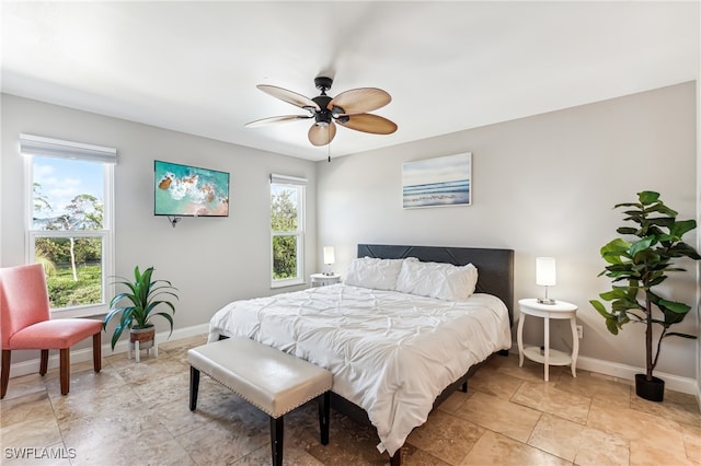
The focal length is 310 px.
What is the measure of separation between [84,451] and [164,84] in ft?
9.10

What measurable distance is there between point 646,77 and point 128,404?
16.4 feet

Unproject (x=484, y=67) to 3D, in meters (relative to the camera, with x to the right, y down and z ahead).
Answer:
(1.05, -1.30, 2.44)

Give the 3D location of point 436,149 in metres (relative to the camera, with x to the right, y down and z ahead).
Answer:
(1.15, -1.12, 4.16)

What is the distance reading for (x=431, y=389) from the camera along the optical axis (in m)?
1.91

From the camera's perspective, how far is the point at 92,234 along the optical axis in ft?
11.1

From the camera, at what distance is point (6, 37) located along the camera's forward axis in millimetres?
2068

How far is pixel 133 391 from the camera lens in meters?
2.67

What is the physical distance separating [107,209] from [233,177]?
157 centimetres

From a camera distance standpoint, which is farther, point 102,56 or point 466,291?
point 466,291

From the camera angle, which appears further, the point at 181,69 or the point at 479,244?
the point at 479,244

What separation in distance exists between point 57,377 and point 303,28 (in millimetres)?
3730

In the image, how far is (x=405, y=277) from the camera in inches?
146

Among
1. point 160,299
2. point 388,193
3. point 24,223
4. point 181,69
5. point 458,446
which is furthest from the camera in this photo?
point 388,193

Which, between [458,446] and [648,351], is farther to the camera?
[648,351]

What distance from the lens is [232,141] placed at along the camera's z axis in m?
4.45

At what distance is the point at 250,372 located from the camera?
1.97m

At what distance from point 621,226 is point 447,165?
1888 mm

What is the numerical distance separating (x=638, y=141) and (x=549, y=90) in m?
0.95

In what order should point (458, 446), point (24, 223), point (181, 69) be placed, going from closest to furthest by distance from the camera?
1. point (458, 446)
2. point (181, 69)
3. point (24, 223)

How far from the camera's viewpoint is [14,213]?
2936mm

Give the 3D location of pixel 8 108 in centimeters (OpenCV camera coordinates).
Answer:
(-321, -117, 291)

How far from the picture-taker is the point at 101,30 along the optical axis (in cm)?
199
